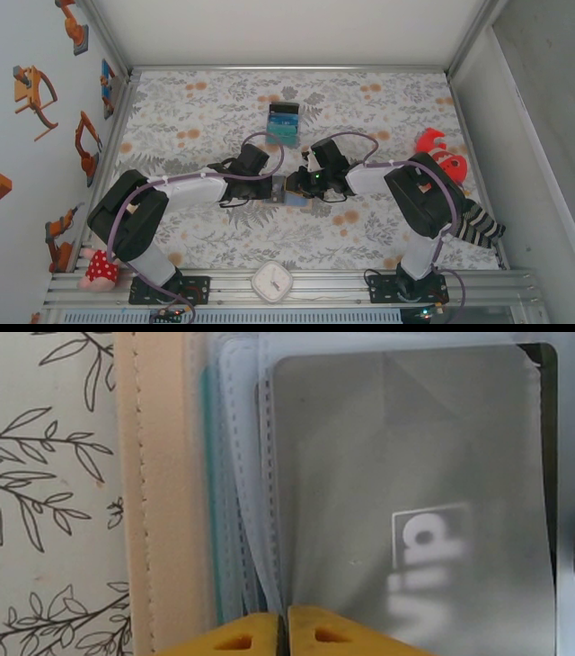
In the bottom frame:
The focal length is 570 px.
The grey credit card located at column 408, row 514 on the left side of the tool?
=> no
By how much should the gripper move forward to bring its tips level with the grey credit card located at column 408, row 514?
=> about 1.9 centimetres
